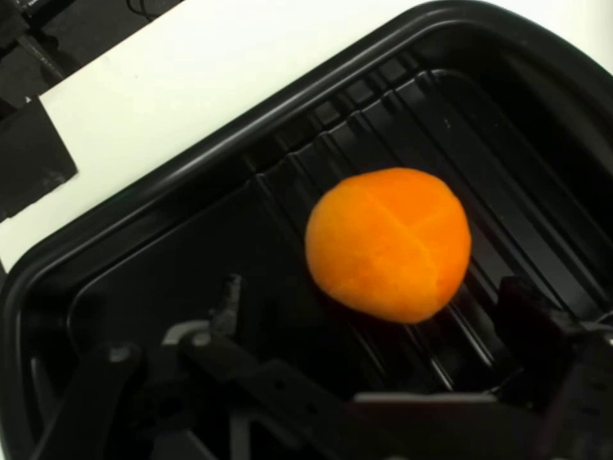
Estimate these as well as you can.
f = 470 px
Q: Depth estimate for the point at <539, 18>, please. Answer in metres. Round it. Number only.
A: 0.21
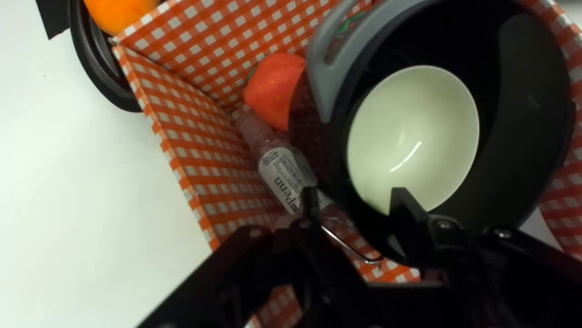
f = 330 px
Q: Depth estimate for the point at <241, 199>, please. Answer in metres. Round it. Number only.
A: 0.18
